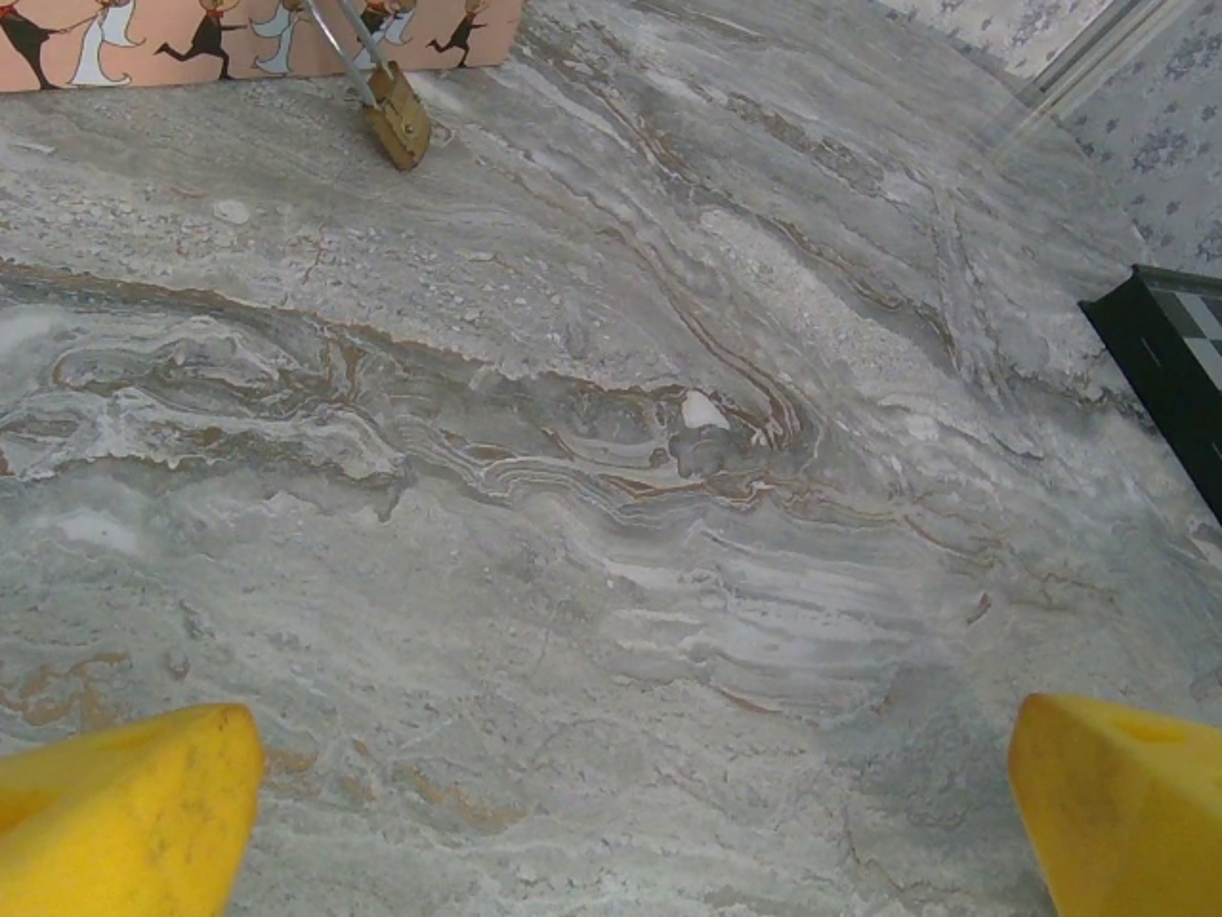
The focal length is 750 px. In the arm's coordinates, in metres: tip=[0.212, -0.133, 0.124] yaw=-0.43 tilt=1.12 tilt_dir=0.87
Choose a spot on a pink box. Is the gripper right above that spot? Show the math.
Pink box: pixel (58, 42)
Going straight down, the gripper lands at: (390, 834)
Offset right in the picture: about -0.134 m
Offset up in the picture: about 0.192 m
Picture right, in the arm's axes = (cos(yaw), sin(yaw)) = (cos(-0.43), sin(-0.43)) = (0.909, -0.417)
Picture up, in the arm's axes = (-sin(yaw), cos(yaw)) = (0.417, 0.909)
Move = offset right * picture right + offset up * picture up = -0.134 * (0.909, -0.417) + 0.192 * (0.417, 0.909) = (-0.042, 0.230) m
New position = tip + move = (0.212, -0.133) + (-0.042, 0.230) = (0.170, 0.097) m
Distance to move = sqrt((-0.042)^2 + 0.230^2) = 0.234 m
Lined up (within 0.02 m)? 0.234 >= 0.02, so no
